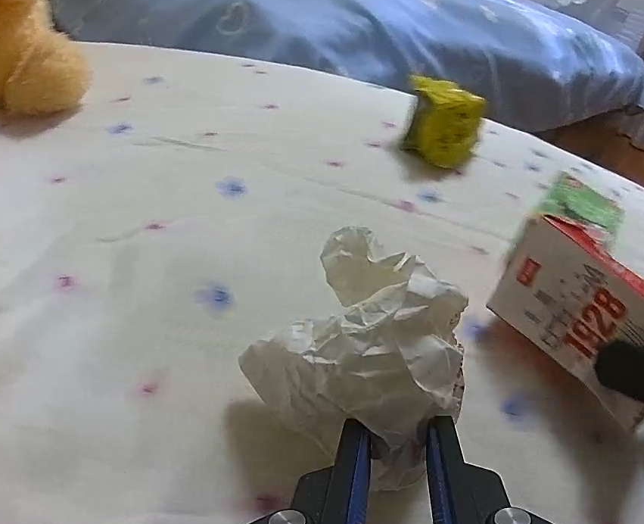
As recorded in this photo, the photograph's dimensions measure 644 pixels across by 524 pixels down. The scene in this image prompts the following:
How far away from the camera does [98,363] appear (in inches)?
6.74

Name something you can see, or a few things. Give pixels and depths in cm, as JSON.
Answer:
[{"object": "white flowered bedspread", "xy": [51, 401], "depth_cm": 15.4}, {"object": "crumpled white plastic bag", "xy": [368, 356], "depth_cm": 12.0}]

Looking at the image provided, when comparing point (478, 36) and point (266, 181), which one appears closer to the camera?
point (266, 181)

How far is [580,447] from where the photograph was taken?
17.8cm

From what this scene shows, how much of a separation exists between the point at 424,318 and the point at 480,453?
83mm

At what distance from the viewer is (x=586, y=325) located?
0.587ft

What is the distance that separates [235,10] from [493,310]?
0.49 metres

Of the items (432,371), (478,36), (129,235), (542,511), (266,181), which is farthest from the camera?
(478,36)

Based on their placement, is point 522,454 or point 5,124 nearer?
point 522,454

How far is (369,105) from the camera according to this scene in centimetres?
39.1

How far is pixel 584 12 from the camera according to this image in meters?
1.58

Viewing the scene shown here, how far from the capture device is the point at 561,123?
3.430 feet

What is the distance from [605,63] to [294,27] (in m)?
1.03

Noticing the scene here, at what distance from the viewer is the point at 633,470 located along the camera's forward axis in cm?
17.1

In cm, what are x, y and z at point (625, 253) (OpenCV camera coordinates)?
(22.0, -1.2, 30.8)

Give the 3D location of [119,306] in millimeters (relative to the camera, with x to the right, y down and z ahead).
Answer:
(-86, 16, 194)

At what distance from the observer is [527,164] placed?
37.4 centimetres

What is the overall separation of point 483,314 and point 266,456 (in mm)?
129
